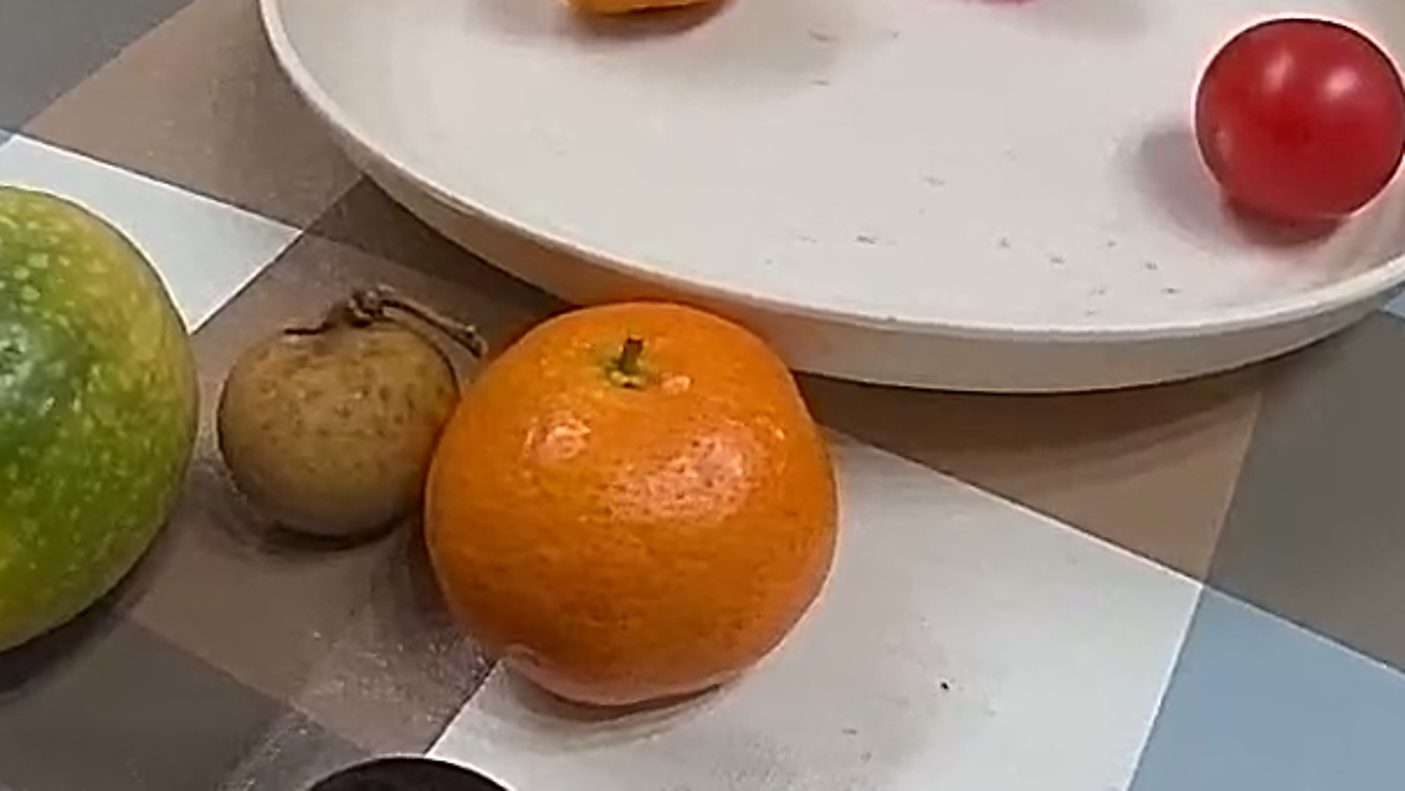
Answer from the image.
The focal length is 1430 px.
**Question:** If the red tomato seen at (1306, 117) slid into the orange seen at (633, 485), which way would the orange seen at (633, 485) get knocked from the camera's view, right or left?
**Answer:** left

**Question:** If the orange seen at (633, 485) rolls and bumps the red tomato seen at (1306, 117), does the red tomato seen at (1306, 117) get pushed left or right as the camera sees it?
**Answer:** right

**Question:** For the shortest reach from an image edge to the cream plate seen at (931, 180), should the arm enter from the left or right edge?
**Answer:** right

